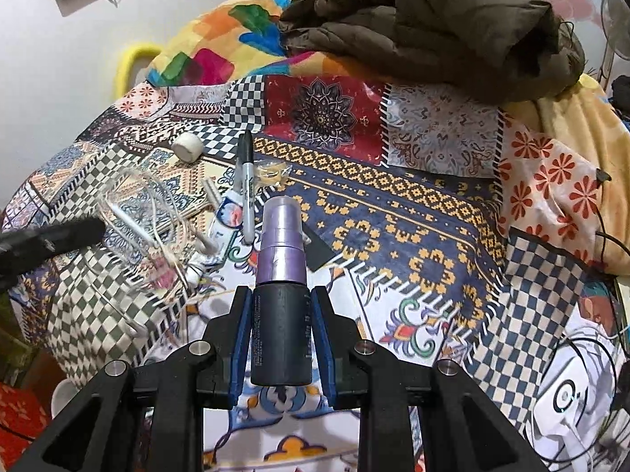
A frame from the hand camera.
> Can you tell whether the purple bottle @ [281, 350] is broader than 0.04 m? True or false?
False.
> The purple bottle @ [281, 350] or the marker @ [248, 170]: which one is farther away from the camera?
The marker.
